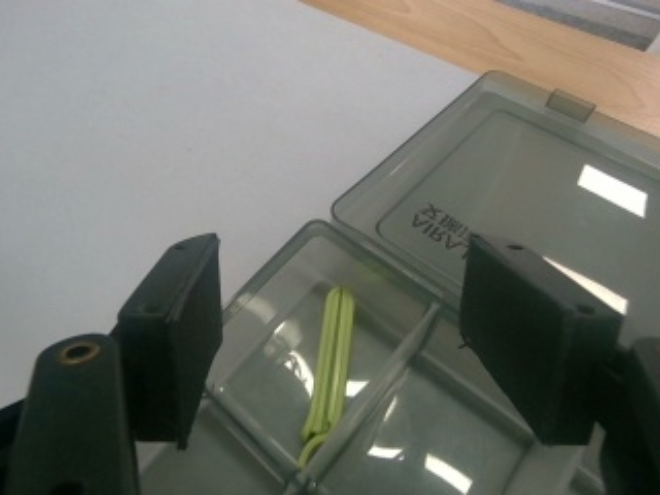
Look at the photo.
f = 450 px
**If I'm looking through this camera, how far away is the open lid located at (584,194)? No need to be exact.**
20 centimeters

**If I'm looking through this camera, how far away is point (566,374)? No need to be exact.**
7 centimeters

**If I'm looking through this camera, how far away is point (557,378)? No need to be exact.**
7 centimeters

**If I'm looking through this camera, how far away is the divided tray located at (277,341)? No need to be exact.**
17 centimeters

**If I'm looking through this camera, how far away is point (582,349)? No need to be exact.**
7 centimeters

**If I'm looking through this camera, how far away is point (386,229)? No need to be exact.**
17 centimeters

